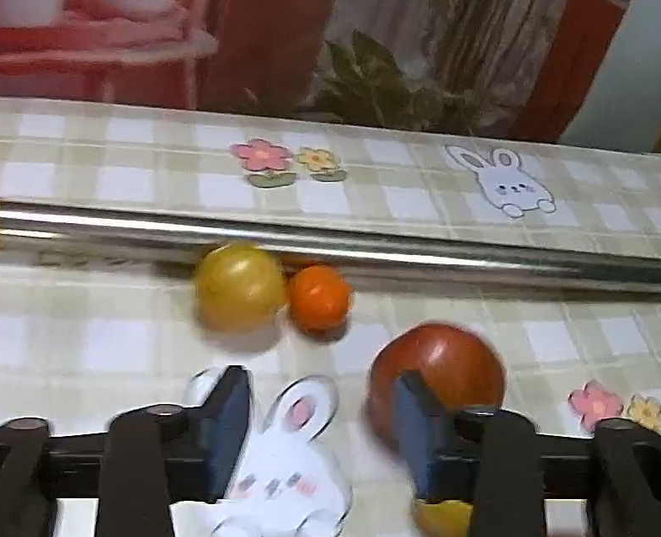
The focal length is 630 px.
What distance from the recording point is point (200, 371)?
31.3 centimetres

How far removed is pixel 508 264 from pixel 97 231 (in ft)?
0.819

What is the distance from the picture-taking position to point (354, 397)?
32.7cm

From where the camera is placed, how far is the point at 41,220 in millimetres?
318

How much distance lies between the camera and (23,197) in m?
0.358

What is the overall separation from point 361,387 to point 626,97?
39.70 inches

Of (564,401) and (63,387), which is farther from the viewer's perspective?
(564,401)

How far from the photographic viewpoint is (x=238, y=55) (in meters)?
0.636

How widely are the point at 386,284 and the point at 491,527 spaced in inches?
12.52

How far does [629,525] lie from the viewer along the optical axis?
67mm

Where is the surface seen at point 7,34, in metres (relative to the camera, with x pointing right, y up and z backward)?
(-0.314, 0.224, -0.524)

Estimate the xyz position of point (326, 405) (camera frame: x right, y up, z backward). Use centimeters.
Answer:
(-0.2, -7.0, -31.9)

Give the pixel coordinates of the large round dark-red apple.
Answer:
(438, 379)

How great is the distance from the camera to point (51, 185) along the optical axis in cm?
36.9

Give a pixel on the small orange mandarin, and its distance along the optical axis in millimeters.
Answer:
[319,296], 335 millimeters

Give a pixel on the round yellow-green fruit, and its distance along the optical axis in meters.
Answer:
(239, 287), 0.310 meters

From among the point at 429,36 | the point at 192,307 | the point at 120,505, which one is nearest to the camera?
the point at 120,505

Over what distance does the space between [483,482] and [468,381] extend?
8.24 inches

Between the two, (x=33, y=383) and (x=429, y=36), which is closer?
(x=33, y=383)

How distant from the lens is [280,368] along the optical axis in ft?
1.072
